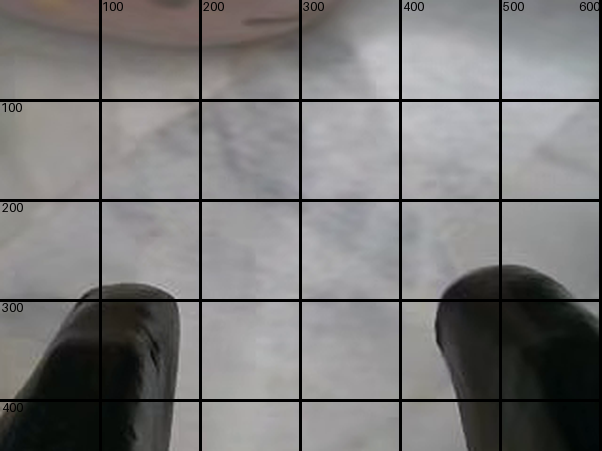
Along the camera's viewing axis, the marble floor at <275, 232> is 655 millimetres out.
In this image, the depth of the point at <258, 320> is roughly 651 millimetres.
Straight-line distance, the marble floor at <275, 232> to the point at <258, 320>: 77 millimetres.
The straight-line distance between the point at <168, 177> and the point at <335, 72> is 172 millimetres.
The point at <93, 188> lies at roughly 685 millimetres from the camera.
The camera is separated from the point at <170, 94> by 680 millimetres.
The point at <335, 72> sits 659 millimetres from the camera.
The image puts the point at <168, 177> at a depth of 674 millimetres.
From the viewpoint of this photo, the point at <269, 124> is 664 millimetres away.
